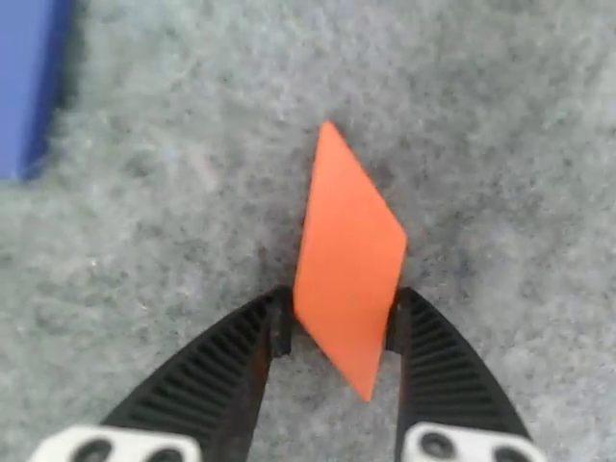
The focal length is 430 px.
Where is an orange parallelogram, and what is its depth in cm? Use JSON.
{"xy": [347, 241], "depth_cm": 11.8}
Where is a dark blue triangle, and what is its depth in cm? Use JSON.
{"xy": [29, 87], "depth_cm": 9.3}
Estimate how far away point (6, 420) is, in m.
0.12
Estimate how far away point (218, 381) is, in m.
0.09
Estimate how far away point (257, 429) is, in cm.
13.1
